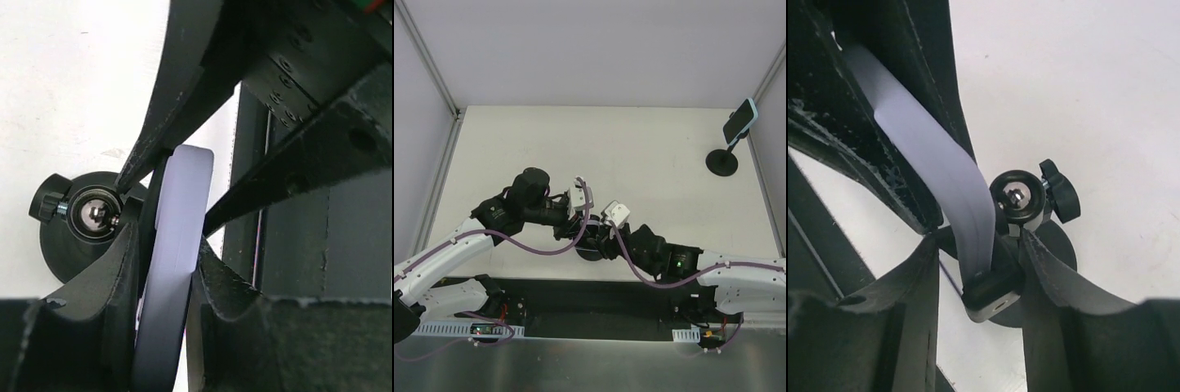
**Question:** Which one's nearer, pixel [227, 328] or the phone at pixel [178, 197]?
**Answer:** Pixel [227, 328]

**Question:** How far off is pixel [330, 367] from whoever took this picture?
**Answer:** 3.2 centimeters

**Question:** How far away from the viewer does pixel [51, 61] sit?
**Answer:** 34.9 centimeters

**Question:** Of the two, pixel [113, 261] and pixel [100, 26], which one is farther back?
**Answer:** Pixel [100, 26]

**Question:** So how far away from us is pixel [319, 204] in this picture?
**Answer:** 37.0 centimeters

